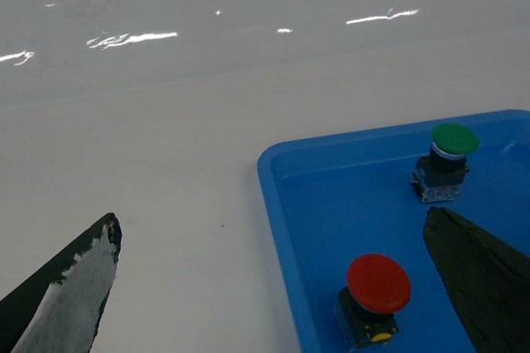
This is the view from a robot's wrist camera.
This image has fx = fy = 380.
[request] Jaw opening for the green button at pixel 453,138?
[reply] 0.038 m
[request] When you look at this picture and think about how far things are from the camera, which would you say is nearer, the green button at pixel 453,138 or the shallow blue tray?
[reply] The green button
